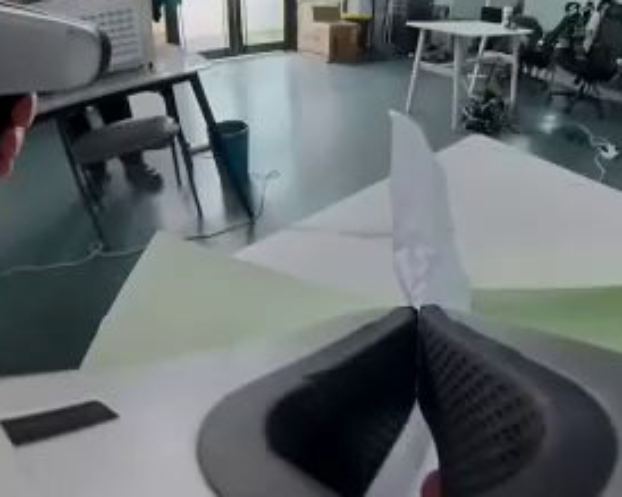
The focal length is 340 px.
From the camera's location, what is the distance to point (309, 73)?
13.742ft

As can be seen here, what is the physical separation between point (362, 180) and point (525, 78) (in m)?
3.76

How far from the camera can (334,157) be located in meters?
2.60

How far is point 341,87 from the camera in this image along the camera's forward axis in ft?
12.40

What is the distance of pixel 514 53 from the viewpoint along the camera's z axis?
2.73 meters

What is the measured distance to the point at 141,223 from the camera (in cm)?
217.6

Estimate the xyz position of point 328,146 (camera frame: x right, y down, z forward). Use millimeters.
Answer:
(116, -810, 2742)

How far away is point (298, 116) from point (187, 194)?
139.3 cm

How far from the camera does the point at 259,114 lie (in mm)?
3259

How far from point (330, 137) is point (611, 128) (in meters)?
3.15

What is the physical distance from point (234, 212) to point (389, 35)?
4239 millimetres

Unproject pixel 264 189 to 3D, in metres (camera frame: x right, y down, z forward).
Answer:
(-0.316, -0.380, 2.360)

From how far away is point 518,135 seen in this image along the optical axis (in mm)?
2659

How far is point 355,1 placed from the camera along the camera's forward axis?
468.1 centimetres

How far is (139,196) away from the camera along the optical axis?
237.0 centimetres

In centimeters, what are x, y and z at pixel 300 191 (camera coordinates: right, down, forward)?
(-7.4, -36.6, 232.0)

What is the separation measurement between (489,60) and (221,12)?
385.8 centimetres

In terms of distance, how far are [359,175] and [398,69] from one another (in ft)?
9.44
